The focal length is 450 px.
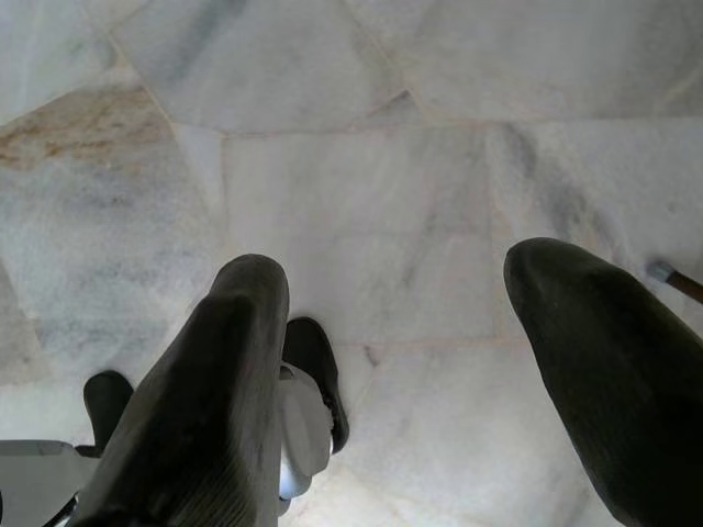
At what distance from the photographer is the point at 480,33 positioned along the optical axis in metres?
0.637

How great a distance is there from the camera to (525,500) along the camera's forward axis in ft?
2.054

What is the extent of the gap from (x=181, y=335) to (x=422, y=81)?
25.26 inches

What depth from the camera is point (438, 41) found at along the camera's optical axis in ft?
2.092

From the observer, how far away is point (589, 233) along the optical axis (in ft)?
2.065

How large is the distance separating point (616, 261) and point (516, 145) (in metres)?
0.219

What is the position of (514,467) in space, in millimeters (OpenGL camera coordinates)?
(232, -295, -626)

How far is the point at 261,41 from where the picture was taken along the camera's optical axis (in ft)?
2.108

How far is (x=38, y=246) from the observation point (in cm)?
64.5

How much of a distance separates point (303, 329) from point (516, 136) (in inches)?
16.14

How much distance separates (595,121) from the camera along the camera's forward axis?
63.3cm

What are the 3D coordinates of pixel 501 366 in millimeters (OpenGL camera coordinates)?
(212, -151, -626)

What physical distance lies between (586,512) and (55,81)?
0.993 m

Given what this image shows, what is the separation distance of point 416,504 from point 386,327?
25.6cm

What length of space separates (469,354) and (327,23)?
0.520 meters

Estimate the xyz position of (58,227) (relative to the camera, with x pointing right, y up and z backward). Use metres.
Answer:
(-0.430, 0.047, -0.645)

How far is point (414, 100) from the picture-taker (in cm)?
63.6

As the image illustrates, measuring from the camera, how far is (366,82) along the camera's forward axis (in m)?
0.638
